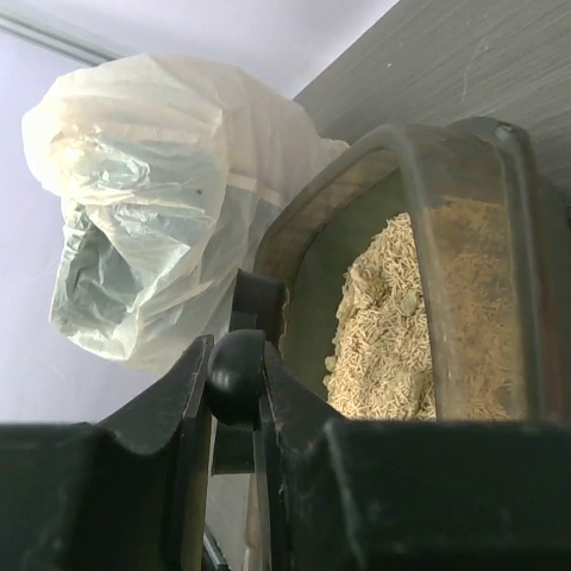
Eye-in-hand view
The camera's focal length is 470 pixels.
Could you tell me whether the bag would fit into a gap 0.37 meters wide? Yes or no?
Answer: yes
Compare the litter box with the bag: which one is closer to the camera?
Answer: the litter box
